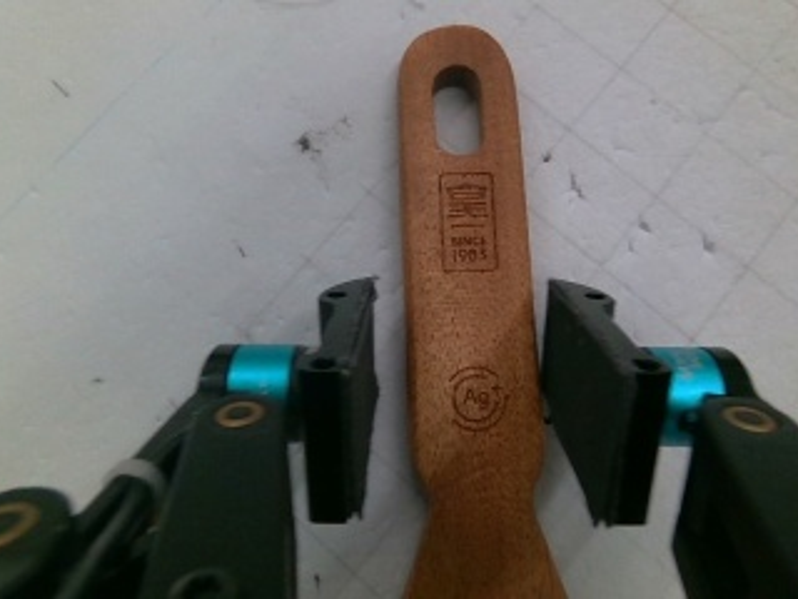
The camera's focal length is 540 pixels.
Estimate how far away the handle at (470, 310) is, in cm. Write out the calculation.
Actual size ~ 2.4 cm
Edges: (407, 312), (532, 310)
Size in pixels = sqrt((532 - 407)**2 + (312 - 310)**2) = 125 px
Depth = focal length * actual size / size in pixels = 540 * 2.4 / 125 = 10.4 cm
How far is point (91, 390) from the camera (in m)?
0.11
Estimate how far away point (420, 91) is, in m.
0.11
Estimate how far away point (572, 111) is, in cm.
12.0
